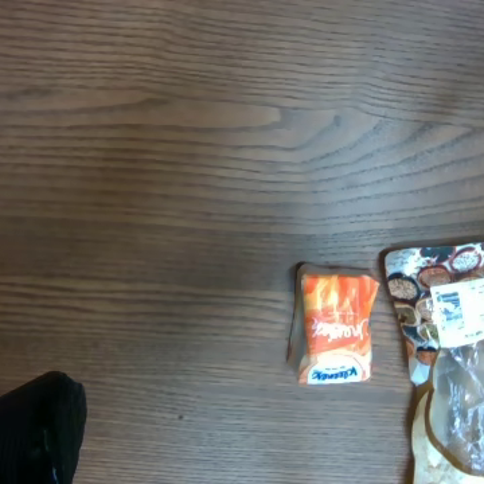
from the fingertips, is the small orange packet under 40 cm away
(Y/N)

Y

